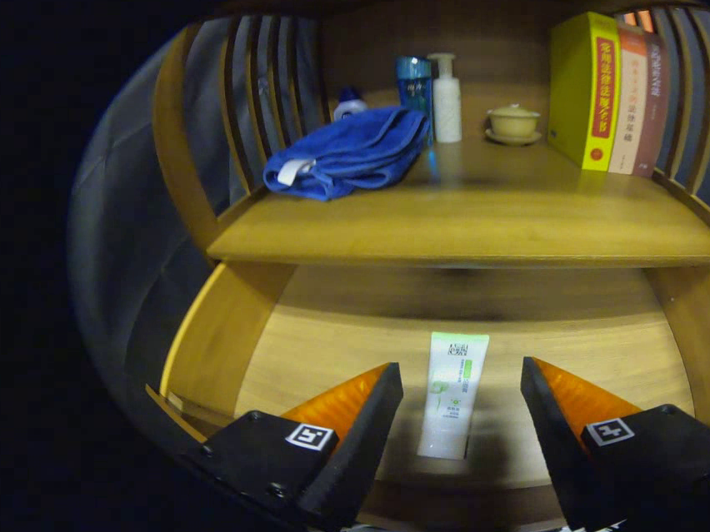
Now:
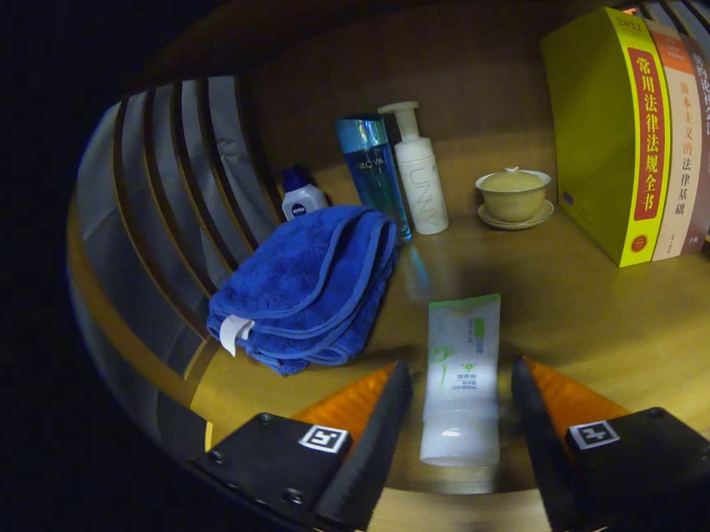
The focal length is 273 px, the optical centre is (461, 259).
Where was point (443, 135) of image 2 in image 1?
[469, 79]
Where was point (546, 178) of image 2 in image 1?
[538, 115]
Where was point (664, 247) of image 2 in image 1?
[617, 163]
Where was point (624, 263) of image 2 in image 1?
[585, 167]
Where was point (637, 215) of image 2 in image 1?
[594, 133]
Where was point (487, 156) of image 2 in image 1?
[499, 97]
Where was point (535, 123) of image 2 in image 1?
[537, 81]
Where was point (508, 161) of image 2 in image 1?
[513, 101]
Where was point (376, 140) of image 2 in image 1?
[421, 74]
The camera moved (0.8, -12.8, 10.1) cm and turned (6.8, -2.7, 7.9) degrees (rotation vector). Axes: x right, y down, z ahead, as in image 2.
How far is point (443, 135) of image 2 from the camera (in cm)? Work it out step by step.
Match in image 1: (469, 79)
Lens distortion: too large to triangulate
Estimated depth ~ 30.4 cm
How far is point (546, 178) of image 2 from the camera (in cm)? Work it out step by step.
Match in image 1: (538, 115)
Lens distortion: too large to triangulate
Estimated depth ~ 28.4 cm
